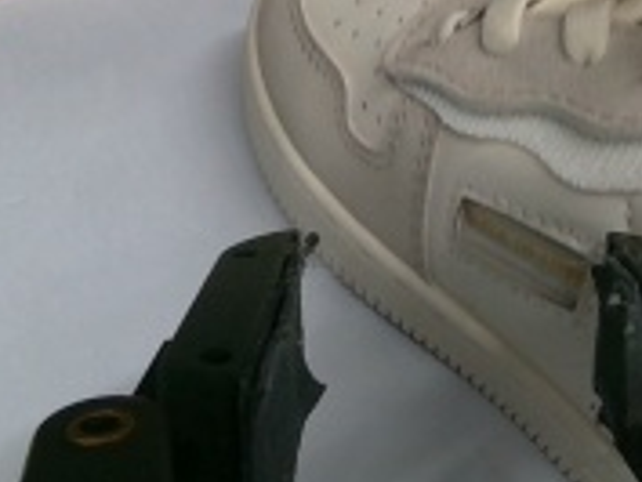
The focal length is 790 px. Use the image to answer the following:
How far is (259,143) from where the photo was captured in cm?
16.3

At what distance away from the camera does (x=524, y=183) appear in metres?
0.117

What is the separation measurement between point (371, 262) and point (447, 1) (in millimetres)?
50

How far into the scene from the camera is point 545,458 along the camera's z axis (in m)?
0.144

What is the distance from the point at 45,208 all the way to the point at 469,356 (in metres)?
0.092

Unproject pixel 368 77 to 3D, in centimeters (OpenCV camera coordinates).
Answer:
(0.9, -2.9, 14.0)

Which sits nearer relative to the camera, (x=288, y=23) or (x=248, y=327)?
(x=248, y=327)

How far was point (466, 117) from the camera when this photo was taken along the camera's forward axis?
0.122m

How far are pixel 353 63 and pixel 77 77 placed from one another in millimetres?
75

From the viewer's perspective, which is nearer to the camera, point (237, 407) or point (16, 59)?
point (237, 407)

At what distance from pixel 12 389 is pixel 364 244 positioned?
0.069m

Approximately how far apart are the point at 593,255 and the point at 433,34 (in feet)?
0.168

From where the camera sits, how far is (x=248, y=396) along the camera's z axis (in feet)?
0.240

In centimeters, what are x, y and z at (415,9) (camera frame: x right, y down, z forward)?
(1.8, -4.3, 14.7)

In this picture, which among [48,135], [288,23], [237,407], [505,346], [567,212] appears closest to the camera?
[237,407]

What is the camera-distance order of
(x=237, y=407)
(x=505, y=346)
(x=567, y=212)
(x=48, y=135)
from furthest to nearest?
(x=48, y=135) → (x=505, y=346) → (x=567, y=212) → (x=237, y=407)

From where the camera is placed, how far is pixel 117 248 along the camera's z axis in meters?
0.163

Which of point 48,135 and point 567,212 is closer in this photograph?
point 567,212

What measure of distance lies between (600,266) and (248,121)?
9.2cm

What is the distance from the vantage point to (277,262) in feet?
0.310

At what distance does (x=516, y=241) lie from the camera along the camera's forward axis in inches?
4.52

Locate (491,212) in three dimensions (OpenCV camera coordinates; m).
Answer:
(0.027, -0.005, 0.122)

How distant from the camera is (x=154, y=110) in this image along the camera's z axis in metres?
0.183
